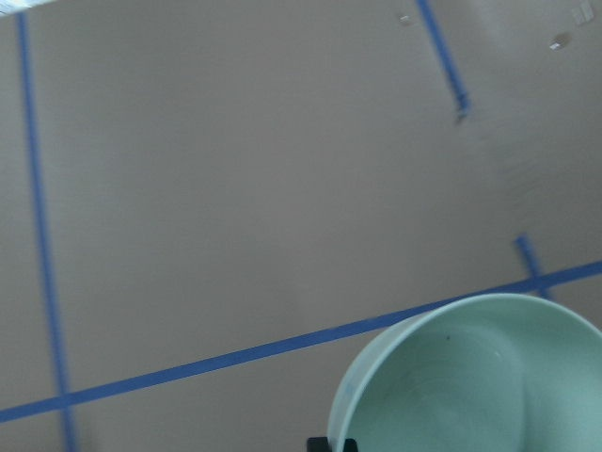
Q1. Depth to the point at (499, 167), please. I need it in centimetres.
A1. 36.5 centimetres.

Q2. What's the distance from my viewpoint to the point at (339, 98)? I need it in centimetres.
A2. 39.5 centimetres.

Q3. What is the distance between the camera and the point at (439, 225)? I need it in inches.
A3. 14.1 inches.

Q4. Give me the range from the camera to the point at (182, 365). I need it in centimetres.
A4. 35.5 centimetres.

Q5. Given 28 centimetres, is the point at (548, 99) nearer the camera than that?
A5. No.

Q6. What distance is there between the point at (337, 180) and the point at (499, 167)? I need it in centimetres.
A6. 13.5 centimetres.

